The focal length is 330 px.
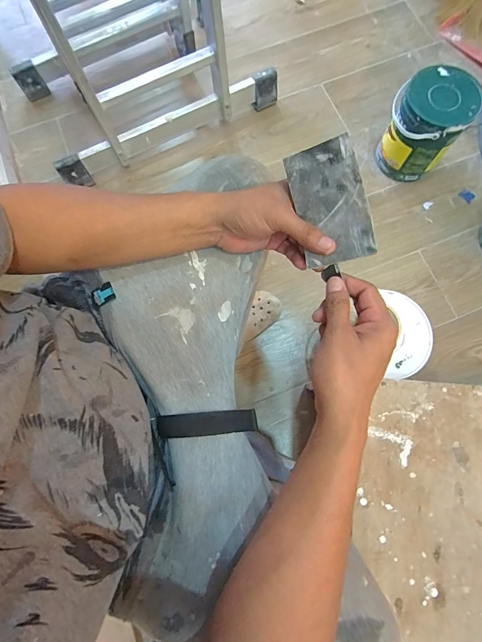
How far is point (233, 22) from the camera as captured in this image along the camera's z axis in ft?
3.501

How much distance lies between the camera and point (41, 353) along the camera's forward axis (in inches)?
11.48

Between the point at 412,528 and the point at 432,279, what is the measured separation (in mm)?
636

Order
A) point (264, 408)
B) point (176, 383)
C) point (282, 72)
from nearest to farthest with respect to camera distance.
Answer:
point (176, 383) → point (264, 408) → point (282, 72)

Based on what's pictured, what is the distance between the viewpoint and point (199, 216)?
0.344 m

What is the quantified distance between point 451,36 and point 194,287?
1.308 m

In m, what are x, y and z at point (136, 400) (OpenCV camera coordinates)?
(-0.112, 0.086, 0.351)

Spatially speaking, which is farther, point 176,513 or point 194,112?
point 194,112

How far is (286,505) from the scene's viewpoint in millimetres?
286

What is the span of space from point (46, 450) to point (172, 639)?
239 mm

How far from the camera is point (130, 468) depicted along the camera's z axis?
32.0 centimetres

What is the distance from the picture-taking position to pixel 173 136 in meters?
0.947

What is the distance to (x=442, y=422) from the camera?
48.1 cm

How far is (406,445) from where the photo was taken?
1.554 feet

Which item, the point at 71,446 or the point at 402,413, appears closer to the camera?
the point at 71,446

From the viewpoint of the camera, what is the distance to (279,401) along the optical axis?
796mm

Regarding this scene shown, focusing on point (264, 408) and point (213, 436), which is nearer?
point (213, 436)

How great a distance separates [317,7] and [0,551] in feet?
4.972

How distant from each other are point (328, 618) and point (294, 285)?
2.295ft

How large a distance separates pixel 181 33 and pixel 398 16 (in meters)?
0.738

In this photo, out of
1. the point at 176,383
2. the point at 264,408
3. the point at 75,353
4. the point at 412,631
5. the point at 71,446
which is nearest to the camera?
the point at 71,446

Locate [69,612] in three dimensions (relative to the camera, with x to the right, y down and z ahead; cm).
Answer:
(-11.1, 18.9, 21.3)

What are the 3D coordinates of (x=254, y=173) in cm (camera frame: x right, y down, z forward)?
(1.7, -18.0, 39.6)
